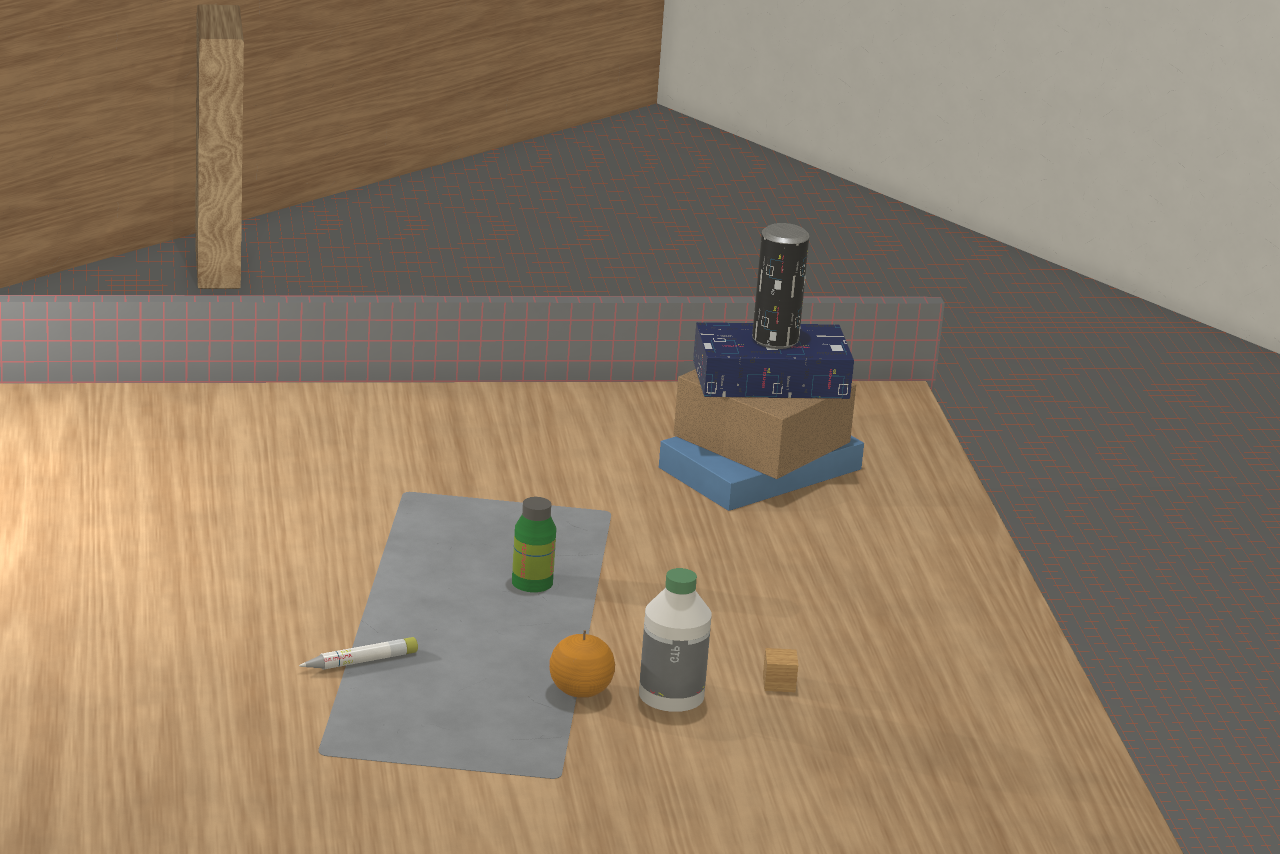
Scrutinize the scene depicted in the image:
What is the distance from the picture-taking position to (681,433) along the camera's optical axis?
3.51 meters

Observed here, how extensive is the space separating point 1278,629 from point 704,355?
1.92 metres

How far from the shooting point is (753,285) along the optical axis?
20.325 ft

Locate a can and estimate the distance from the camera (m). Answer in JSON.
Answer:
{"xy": [780, 285], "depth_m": 3.418}

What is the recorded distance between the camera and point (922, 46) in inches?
256.15

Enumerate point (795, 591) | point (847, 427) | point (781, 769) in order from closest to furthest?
point (781, 769) < point (795, 591) < point (847, 427)

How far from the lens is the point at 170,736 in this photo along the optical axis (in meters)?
2.94

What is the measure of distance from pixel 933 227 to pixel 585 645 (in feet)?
11.93

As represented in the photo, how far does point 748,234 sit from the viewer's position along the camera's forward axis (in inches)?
253.45

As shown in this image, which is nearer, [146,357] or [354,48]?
[146,357]

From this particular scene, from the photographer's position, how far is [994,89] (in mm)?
6399

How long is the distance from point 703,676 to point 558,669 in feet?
0.47

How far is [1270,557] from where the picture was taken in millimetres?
5280

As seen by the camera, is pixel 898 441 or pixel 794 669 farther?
pixel 898 441

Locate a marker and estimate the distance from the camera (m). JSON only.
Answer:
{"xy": [363, 654], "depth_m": 3.077}

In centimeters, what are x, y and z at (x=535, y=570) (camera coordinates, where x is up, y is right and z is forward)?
(-15.0, -11.0, 322.8)

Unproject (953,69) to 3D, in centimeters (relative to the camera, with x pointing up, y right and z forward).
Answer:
(75.0, 65.8, 646.3)

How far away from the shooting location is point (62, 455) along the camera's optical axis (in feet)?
11.32

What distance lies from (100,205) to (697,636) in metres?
3.28
